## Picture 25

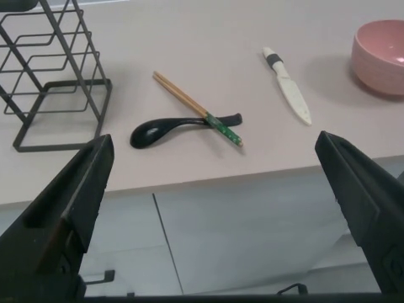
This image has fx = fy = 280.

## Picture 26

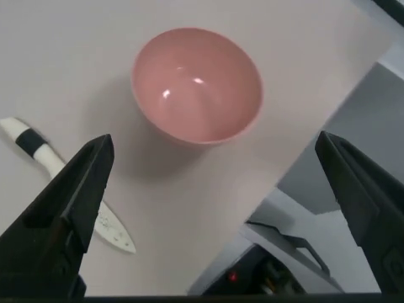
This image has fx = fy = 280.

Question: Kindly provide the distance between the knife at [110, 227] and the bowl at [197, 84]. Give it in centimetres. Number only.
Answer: 21

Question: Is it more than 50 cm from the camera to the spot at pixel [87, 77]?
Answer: No.

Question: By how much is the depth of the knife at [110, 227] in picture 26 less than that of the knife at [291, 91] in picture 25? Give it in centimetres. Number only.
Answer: 16

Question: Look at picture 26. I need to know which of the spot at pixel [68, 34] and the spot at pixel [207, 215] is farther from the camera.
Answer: spot at pixel [68, 34]

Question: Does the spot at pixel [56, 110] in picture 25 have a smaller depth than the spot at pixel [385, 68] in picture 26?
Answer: Yes.

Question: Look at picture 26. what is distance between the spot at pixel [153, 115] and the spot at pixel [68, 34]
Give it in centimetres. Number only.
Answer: 18

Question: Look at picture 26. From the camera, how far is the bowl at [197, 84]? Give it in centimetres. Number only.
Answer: 37

